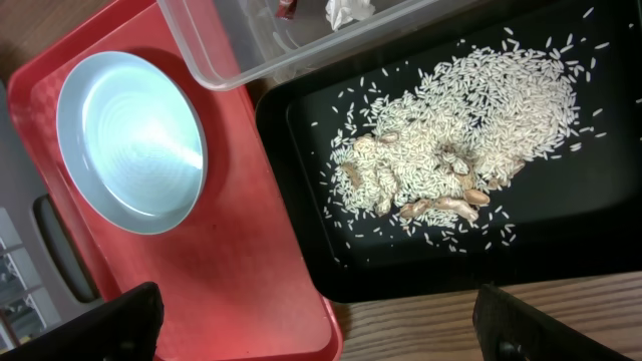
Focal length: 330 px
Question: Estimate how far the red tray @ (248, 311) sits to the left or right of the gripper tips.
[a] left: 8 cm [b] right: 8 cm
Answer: [a] left: 8 cm

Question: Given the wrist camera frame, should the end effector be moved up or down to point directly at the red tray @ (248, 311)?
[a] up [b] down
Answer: [b] down

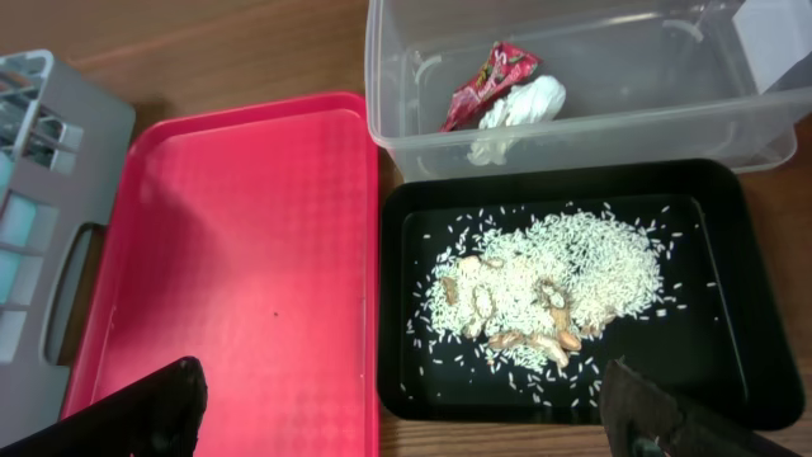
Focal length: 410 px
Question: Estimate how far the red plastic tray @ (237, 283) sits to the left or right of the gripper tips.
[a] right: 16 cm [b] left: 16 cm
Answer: [b] left: 16 cm

